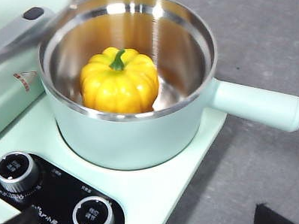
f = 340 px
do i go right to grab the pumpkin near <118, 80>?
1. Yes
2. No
2.
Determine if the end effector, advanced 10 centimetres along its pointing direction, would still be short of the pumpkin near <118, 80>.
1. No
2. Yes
2.
